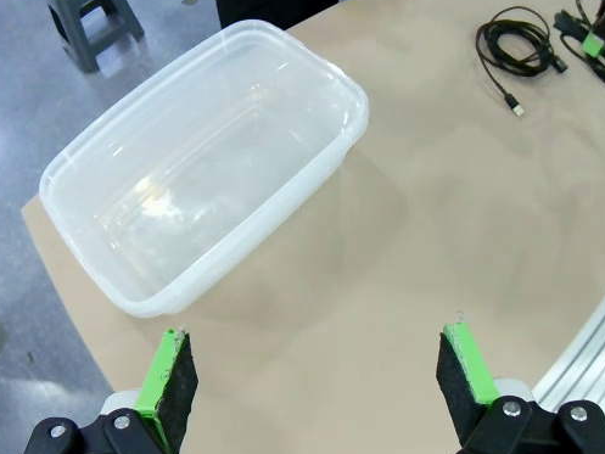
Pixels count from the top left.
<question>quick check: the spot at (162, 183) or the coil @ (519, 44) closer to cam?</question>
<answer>the spot at (162, 183)</answer>
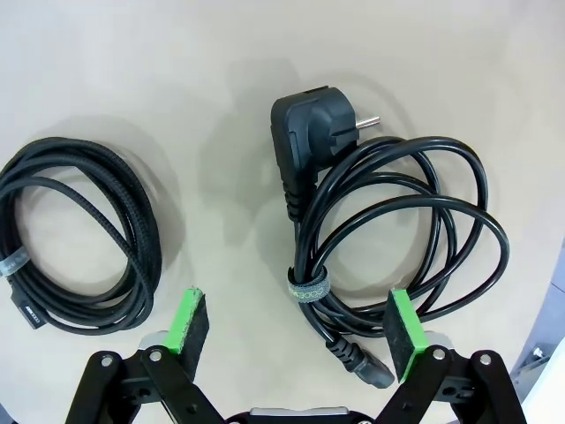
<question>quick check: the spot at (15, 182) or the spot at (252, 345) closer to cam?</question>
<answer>the spot at (15, 182)</answer>
